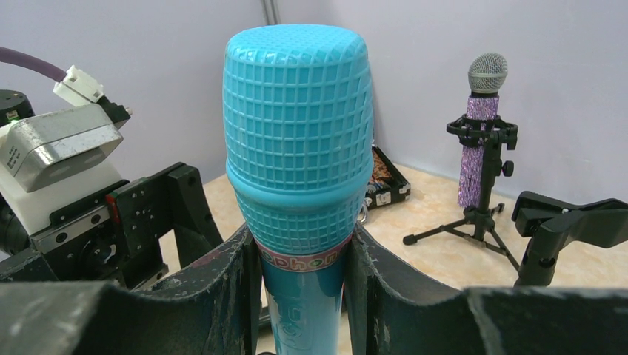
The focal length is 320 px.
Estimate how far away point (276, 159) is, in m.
0.08
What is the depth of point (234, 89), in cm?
7.2
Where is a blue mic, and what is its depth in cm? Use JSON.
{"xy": [296, 126], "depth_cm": 7.1}
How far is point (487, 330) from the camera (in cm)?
3.4
